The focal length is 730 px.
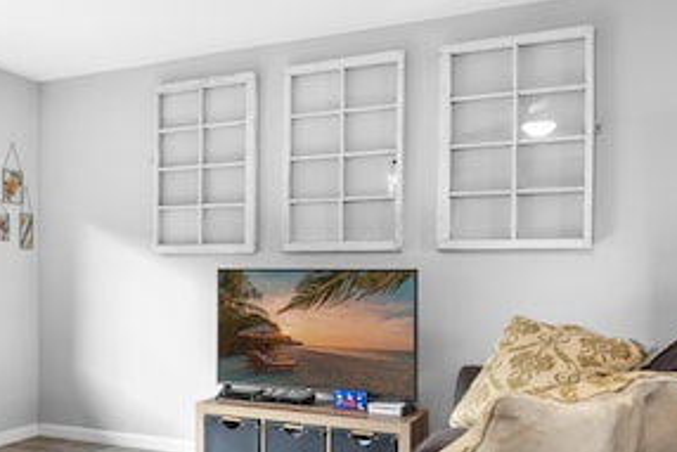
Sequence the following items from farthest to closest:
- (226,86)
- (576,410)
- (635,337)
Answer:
(226,86) > (635,337) > (576,410)

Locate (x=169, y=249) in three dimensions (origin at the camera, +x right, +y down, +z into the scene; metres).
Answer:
(-1.06, 0.15, 4.46)

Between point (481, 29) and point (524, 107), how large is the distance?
47cm

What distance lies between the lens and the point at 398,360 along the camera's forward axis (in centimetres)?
366

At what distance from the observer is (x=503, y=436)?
1.02m

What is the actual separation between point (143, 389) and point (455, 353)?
79.0 inches

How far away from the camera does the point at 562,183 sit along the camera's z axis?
3.76 metres

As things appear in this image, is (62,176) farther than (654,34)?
Yes

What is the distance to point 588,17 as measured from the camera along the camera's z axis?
3.76 metres

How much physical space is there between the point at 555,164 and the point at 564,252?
433 millimetres

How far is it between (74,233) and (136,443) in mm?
1469

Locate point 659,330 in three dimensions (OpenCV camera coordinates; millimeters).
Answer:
(1470, 496, 3579)

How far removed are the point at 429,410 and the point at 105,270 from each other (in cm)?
228

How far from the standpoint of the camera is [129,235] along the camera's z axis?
464 cm

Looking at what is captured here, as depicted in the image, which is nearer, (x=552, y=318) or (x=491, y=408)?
(x=491, y=408)

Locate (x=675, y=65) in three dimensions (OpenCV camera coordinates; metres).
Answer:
(1.52, -0.72, 3.63)

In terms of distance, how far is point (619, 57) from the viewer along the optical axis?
3711 millimetres

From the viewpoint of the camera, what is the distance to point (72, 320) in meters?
4.77

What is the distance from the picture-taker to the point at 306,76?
427cm

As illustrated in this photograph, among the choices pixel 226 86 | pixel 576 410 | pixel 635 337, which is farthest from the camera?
pixel 226 86

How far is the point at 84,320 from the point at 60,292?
0.94ft

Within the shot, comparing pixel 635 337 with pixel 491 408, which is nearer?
pixel 491 408

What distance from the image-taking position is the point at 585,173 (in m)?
3.67
